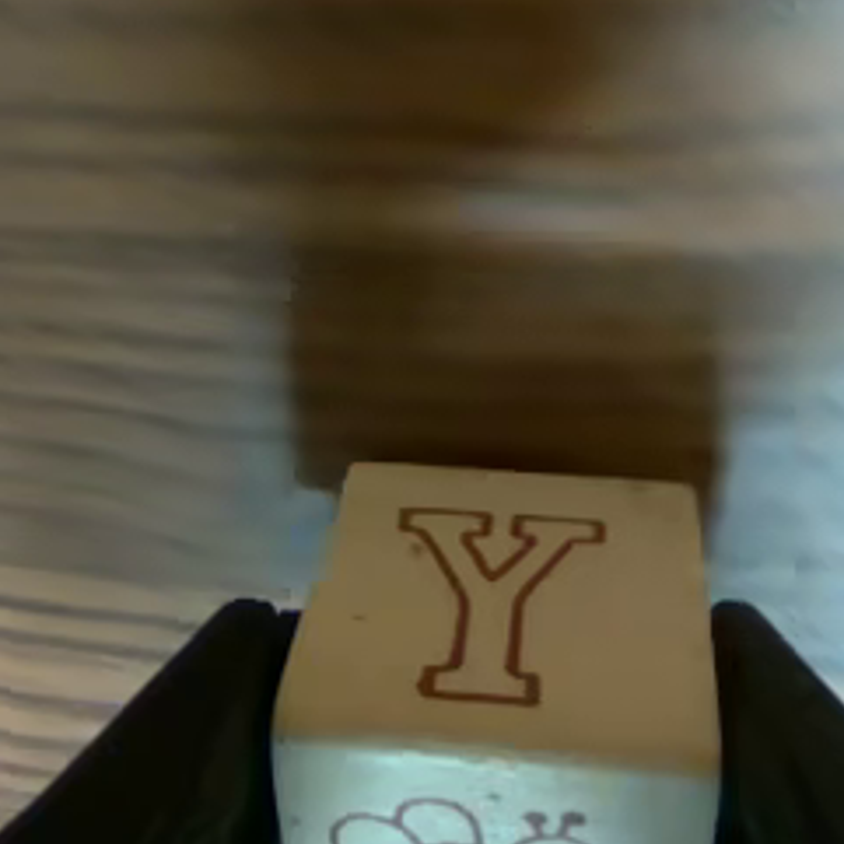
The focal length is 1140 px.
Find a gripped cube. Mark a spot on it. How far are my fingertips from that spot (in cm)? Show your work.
Where the fingertips would meet: pixel (450, 664), depth ≈ 9.5 cm
Gripped cube: pixel (495, 716), depth ≈ 7.6 cm
Ahead = object depth - fingertip depth = 7.6 - 9.5 = -1.9 cm
Right of the fingertips ≈ 0.3 cm
Down from the fingertips ≈ -0.3 cm
Distance = √(ahead² + right² + down²) = √((-1.9)² + 0.3² + (-0.3)²) = 1.9 cm
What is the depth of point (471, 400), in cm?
9.9
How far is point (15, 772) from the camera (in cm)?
13.4
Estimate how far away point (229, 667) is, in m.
0.078
